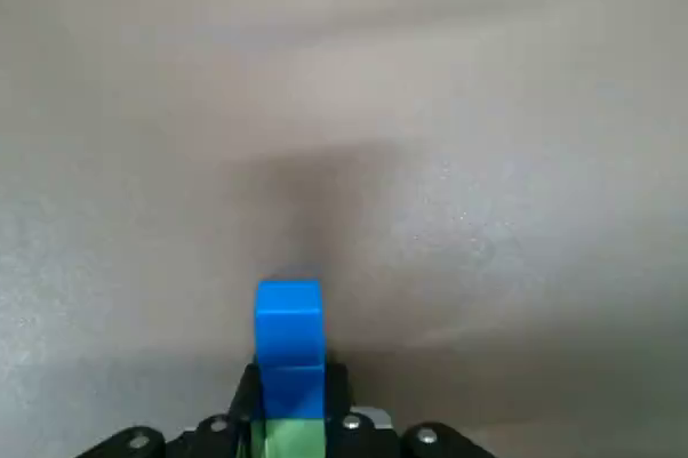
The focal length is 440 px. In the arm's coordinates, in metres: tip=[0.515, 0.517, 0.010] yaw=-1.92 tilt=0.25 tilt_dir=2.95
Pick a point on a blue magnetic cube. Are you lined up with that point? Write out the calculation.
Blue magnetic cube: pixel (293, 391)
Where the gripper would land: (299, 382)
Gap right in the image ≈ -0.002 m
Gap up in the image ≈ 0.010 m (measured parallel to the ground, though from here the point appears below the landing spot)
Image right, in the arm's axes = (cos(yaw), sin(yaw)) = (cos(-1.92), sin(-1.92)) = (-0.342, -0.940)
Image up, in the arm's axes = (-sin(yaw), cos(yaw)) = (0.940, -0.342)
Move = gap right * image right + gap up * image up = -0.002 * (-0.342, -0.940) + 0.010 * (0.940, -0.342) = (0.010, -0.002) m
Goal = tip + move = (0.515, 0.517) + (0.010, -0.002) = (0.525, 0.515) m
Length of the move = sqrt(0.010^2 + (-0.002)^2) = 0.010 m
Lined up (within 0.02 m)? 0.010 < 0.02, so yes
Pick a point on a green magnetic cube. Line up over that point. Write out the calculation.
Green magnetic cube: pixel (295, 440)
Where the gripper would land: (299, 382)
Gap right in the image ≈ -0.001 m
Gap up in the image ≈ -0.006 m
Image right, in the arm's axes = (cos(yaw), sin(yaw)) = (cos(-1.92), sin(-1.92)) = (-0.342, -0.940)
Image up, in the arm's axes = (-sin(yaw), cos(yaw)) = (0.940, -0.342)
Move = gap right * image right + gap up * image up = -0.001 * (-0.342, -0.940) + (-0.006) * (0.940, -0.342) = (-0.005, 0.003) m
Goal = tip + move = (0.515, 0.517) + (-0.005, 0.003) = (0.510, 0.520) m
Length of the move = sqrt((-0.005)^2 + 0.003^2) = 0.006 m
Lined up before moving (within 0.02 m)? 0.006 < 0.02, so yes
